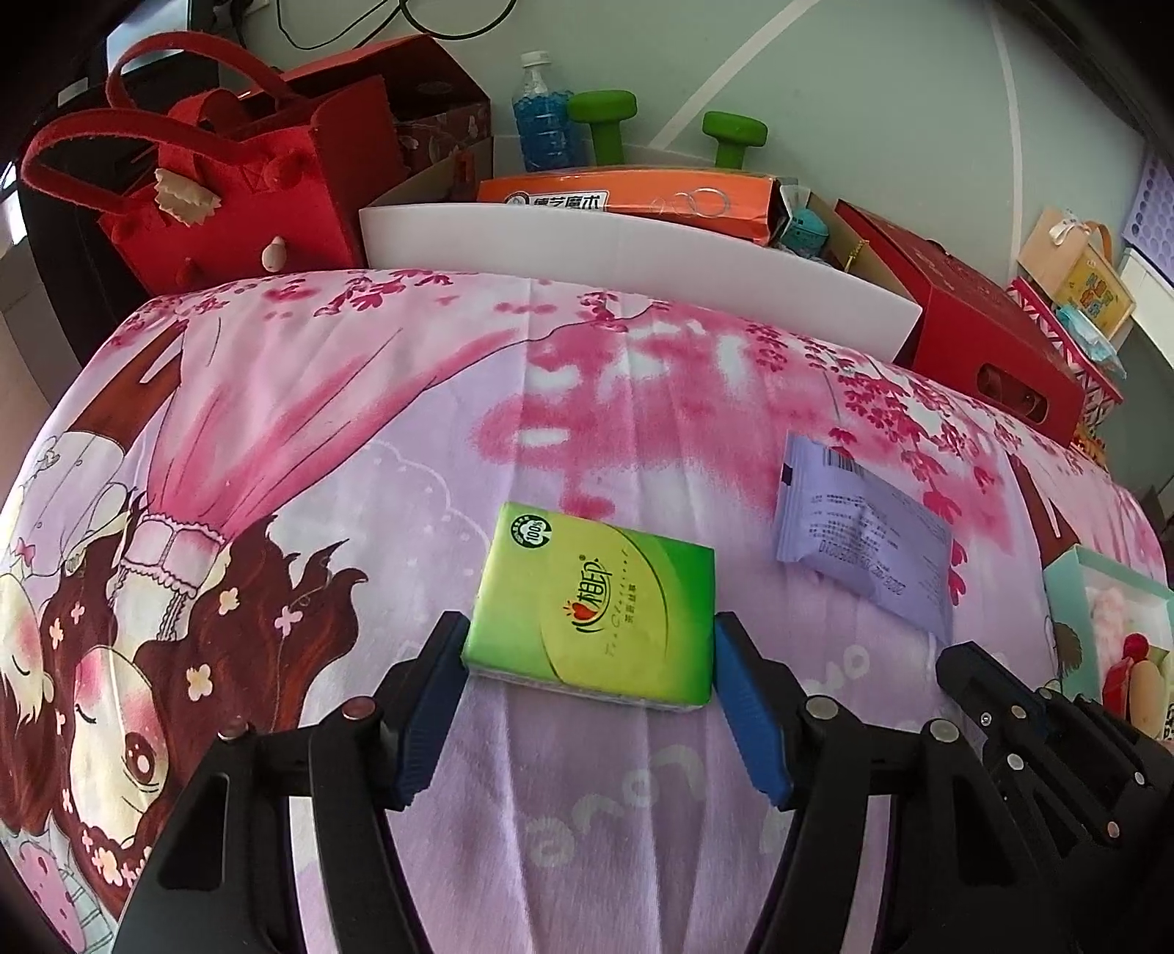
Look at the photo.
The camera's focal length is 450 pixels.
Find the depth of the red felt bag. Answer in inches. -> around 6.7 inches
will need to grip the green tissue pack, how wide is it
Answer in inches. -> around 2.4 inches
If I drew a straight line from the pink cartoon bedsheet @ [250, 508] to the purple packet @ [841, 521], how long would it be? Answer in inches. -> around 8.7 inches
